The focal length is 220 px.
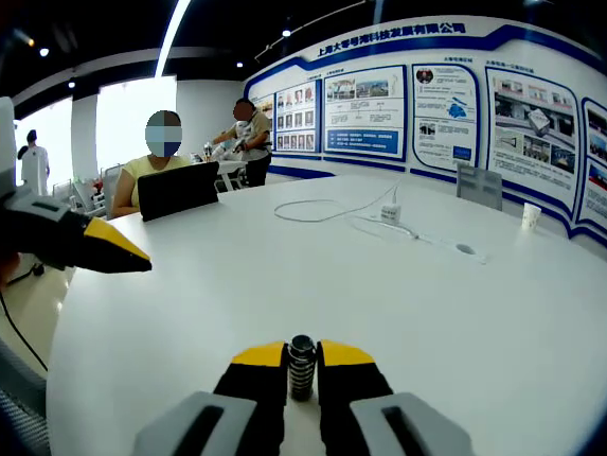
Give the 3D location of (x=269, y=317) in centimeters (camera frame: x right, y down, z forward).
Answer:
(-3.2, 8.4, 19.6)

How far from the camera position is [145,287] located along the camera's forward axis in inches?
8.65

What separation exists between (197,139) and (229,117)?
0.842 meters

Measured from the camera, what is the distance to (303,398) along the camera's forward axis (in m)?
0.116

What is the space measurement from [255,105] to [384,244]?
4.469 m

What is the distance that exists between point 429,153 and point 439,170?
0.615 ft

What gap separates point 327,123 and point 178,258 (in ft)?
9.348

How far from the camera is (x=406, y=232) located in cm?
39.8

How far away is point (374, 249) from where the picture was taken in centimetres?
33.3

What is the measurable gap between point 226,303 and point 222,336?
0.151ft

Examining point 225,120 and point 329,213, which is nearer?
point 329,213

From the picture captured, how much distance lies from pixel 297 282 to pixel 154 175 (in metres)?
0.437

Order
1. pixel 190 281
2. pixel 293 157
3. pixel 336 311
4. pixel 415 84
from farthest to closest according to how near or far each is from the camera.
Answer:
pixel 293 157 → pixel 415 84 → pixel 190 281 → pixel 336 311

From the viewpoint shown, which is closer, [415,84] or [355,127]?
[415,84]

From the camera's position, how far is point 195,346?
0.501 feet

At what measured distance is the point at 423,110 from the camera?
1.710 metres

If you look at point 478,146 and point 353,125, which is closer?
point 478,146

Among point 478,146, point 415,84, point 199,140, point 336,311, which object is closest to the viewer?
point 336,311

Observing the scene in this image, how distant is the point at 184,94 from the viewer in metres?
3.398

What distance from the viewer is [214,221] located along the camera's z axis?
1.481 ft

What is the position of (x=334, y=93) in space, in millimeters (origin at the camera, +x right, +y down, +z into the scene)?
(391, -1724, 2471)

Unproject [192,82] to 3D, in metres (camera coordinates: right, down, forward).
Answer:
(-2.238, -2.978, 3.385)

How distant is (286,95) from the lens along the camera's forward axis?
3.158m
